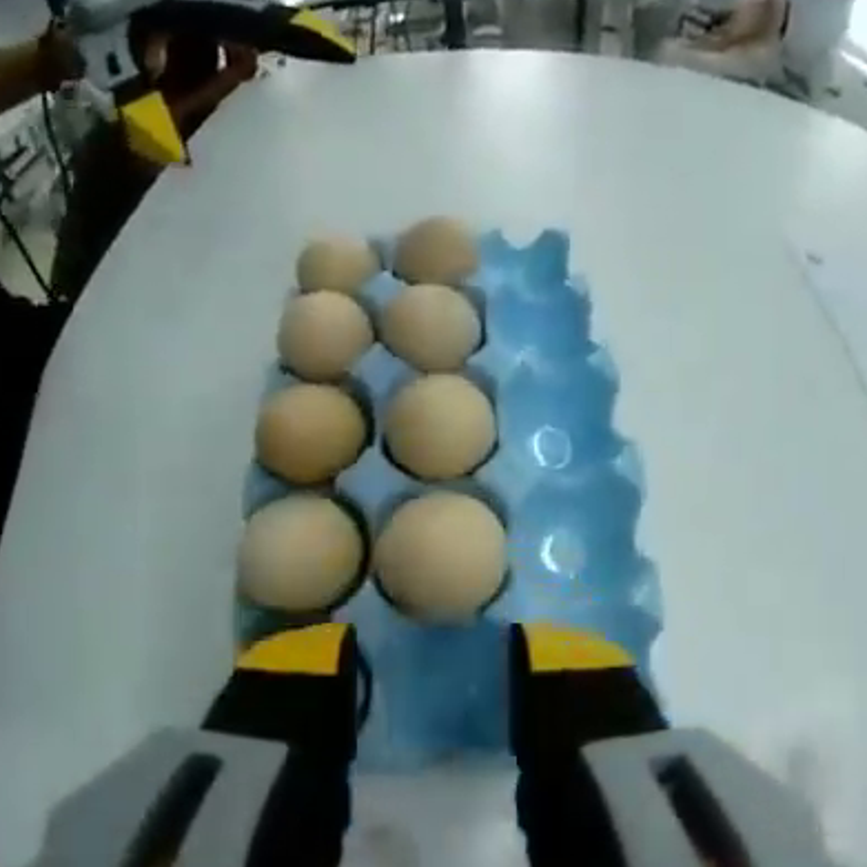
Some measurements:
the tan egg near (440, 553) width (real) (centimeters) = 4.0
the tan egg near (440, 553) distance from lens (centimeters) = 12.9
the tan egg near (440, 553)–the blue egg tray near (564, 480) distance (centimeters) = 6.1
